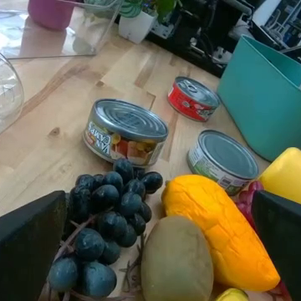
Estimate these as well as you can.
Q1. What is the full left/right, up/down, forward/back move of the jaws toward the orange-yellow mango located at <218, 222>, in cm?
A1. 5.3 right, 6.7 down and 8.4 forward

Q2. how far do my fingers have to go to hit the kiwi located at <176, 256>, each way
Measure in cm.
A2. 1.6 right, 6.7 down and 4.6 forward

